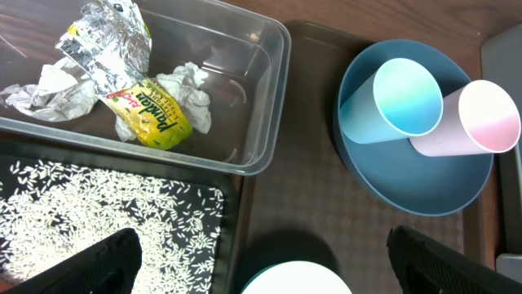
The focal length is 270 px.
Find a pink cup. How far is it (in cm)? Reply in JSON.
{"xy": [477, 130], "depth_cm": 29.1}
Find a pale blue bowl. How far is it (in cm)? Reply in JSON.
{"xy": [430, 186], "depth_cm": 31.8}
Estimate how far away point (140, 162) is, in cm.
25.7
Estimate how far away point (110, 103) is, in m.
0.233
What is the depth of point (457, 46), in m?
0.400
